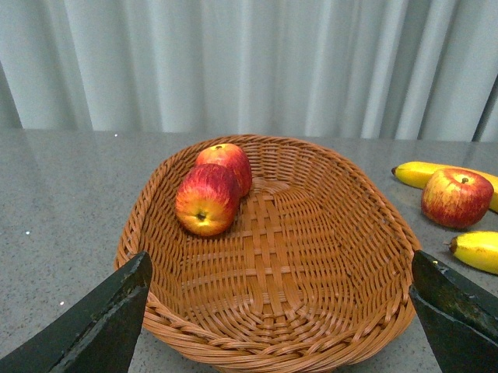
Q: Give me the in-plane correction for aiming the gripper at the apple basket at pixel <298, 289>. Reply in plain English.
A: Relative to where the gripper currently aims, the apple basket at pixel <298, 289> lies 4 cm to the right and 14 cm down.
Q: Fingertips to the banana at pixel <476, 248>: how far? Reply in plain English.
A: From the fingertips, the distance to the banana at pixel <476, 248> comes to 30 cm.
Q: Left or right of the claw is the glossy red-and-yellow apple at pixel <208, 194>? Reply in plain English.
A: The lateral correction needed for the glossy red-and-yellow apple at pixel <208, 194> is to the left.
Q: How far should I advance the hand so its fingertips are level with the glossy red-and-yellow apple at pixel <208, 194>? Reply in plain English.
A: The remaining forward travel before the fingers are even with the glossy red-and-yellow apple at pixel <208, 194> is 18 cm.
